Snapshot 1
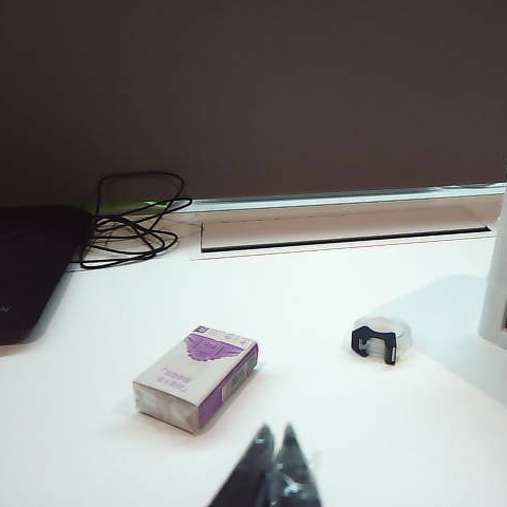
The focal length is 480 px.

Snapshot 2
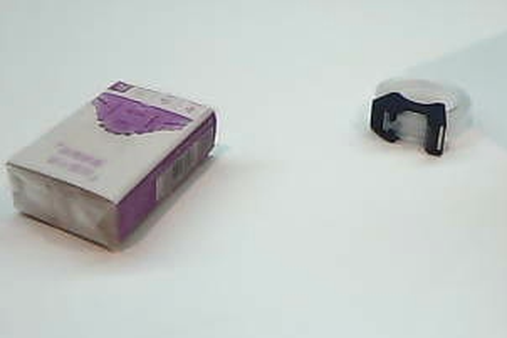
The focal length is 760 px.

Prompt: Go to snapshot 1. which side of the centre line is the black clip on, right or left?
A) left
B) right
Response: B)

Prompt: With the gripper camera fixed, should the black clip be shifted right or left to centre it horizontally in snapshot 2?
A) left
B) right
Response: A)

